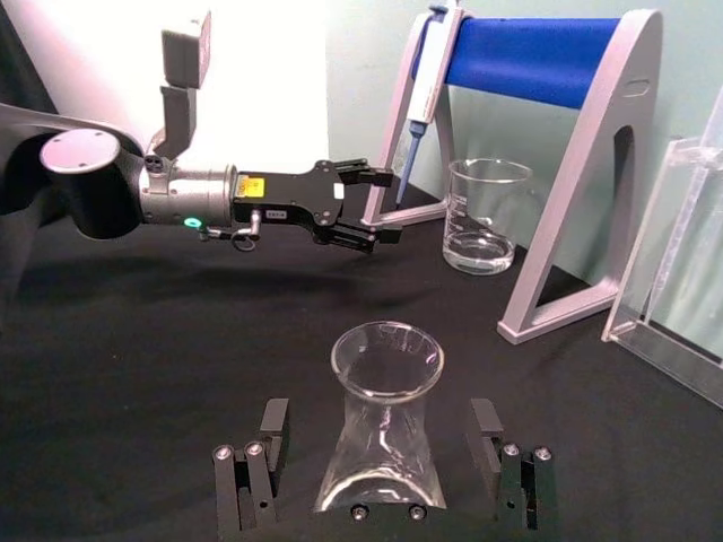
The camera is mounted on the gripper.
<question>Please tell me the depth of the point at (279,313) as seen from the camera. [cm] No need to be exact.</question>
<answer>around 45 cm</answer>
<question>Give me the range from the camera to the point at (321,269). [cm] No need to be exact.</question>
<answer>around 53 cm</answer>
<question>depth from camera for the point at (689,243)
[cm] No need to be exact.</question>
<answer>around 40 cm</answer>
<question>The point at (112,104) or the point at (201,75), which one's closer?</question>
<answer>the point at (201,75)</answer>
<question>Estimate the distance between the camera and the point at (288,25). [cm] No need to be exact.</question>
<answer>around 95 cm</answer>
